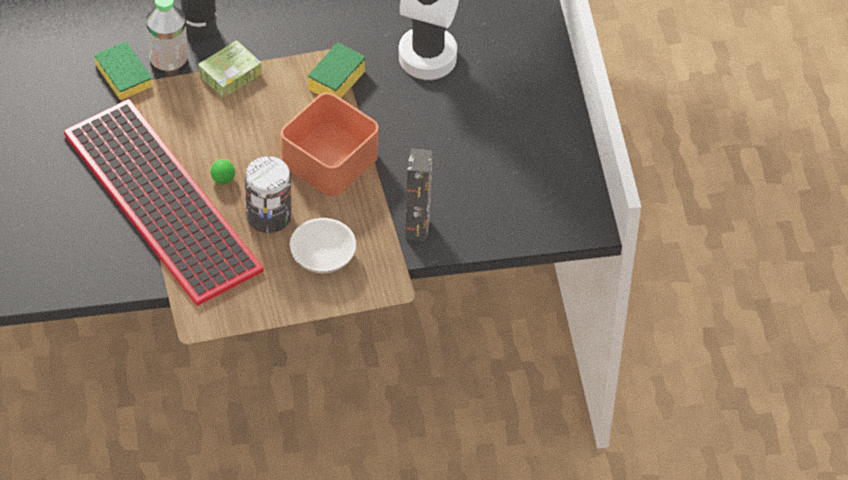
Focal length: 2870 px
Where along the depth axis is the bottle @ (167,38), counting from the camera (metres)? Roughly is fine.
4.9 m
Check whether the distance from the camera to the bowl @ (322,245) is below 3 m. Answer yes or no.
no
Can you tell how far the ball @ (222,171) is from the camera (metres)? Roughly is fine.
4.8 m
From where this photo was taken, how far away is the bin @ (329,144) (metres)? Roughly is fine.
4.9 m
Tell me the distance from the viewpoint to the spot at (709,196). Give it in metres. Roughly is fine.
5.6 m
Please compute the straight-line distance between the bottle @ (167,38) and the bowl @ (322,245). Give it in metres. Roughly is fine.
0.5 m
